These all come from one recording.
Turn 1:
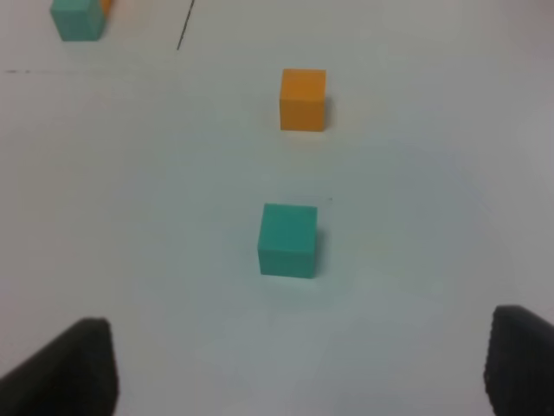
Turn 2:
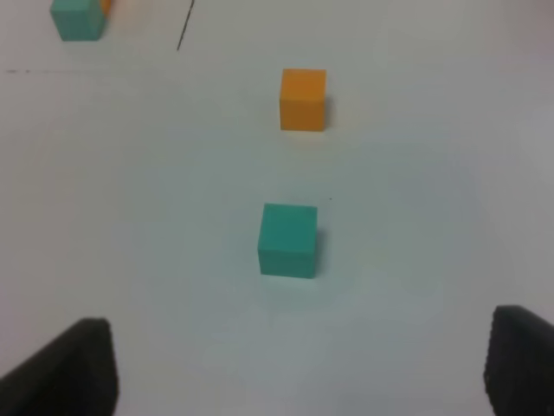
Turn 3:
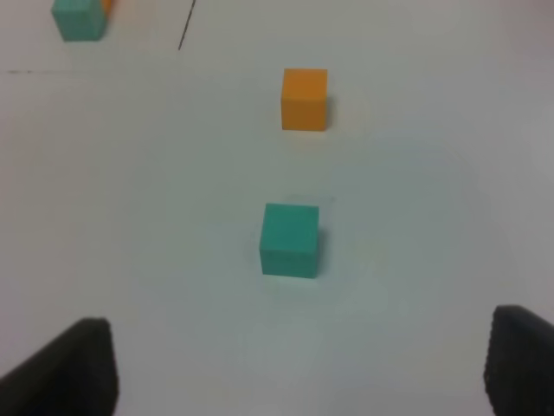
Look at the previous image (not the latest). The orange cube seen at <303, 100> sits 45.5 centimetres from the camera.
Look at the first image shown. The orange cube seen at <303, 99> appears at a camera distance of 45.5 centimetres.
